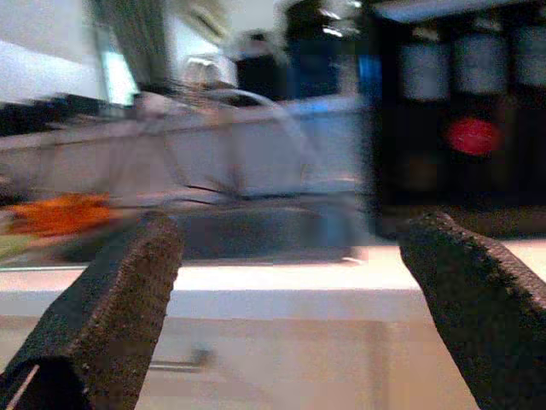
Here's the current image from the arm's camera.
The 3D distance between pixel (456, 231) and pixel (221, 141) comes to 78.7cm.
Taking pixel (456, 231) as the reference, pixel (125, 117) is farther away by 85.1cm.
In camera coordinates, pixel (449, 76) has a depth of 41.4cm.
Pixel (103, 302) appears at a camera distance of 6.2cm.
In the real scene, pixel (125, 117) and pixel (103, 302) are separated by 97.9cm, point to point.
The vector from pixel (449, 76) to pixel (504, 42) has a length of 6.6cm.
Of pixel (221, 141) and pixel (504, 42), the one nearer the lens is pixel (504, 42).
